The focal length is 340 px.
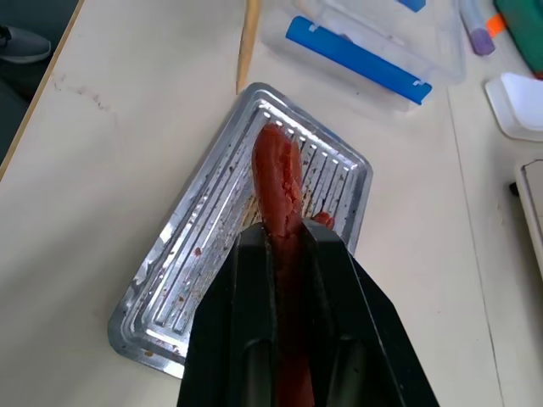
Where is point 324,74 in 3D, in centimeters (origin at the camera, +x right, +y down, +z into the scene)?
(6.0, -13.6, 34.9)

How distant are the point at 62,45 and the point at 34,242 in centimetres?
14.5

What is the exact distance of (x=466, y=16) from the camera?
510 mm

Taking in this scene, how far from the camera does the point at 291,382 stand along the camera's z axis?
71mm

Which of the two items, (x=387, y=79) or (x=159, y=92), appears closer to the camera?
(x=159, y=92)

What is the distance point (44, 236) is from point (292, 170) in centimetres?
17.0

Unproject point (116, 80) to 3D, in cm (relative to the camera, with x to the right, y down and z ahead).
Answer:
(-11.0, -9.1, 24.4)

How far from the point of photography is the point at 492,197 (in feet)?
1.268

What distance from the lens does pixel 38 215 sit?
19.3cm

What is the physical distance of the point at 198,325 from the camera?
0.063 m

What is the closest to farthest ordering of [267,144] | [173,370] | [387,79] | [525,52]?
1. [267,144]
2. [173,370]
3. [387,79]
4. [525,52]

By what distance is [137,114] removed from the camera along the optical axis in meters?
0.245

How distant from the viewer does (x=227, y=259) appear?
75mm

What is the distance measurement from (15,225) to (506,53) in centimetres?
67.3

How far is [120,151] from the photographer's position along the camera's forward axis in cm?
23.1

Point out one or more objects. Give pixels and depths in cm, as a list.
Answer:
- reddish sausage (277,182): 9.1 cm

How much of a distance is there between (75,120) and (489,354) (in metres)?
0.391

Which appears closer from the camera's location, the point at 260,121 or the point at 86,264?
the point at 86,264
